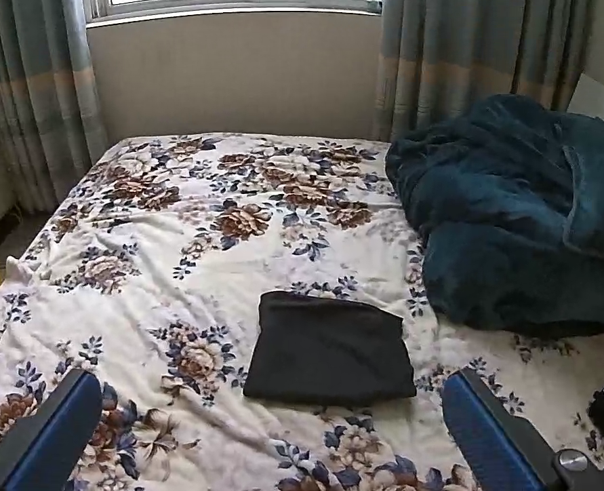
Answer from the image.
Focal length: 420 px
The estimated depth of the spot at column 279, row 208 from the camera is 44 in.
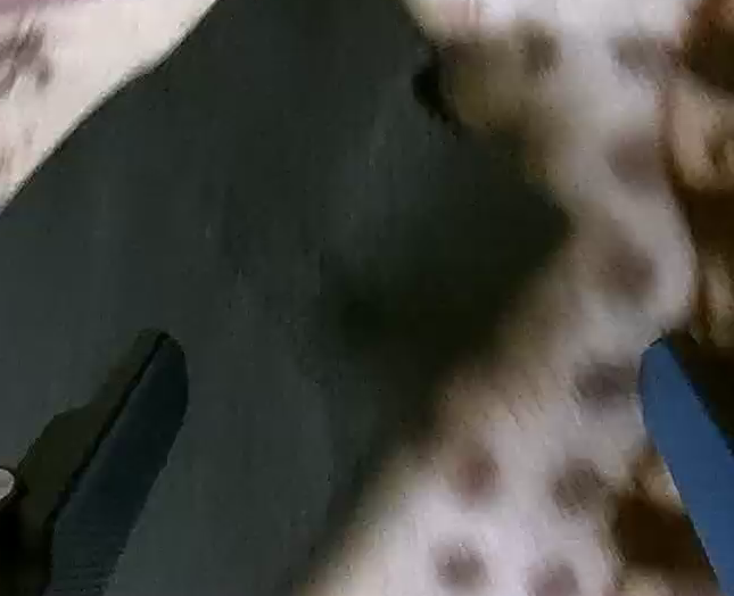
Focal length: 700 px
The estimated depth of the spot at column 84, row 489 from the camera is 3 in.
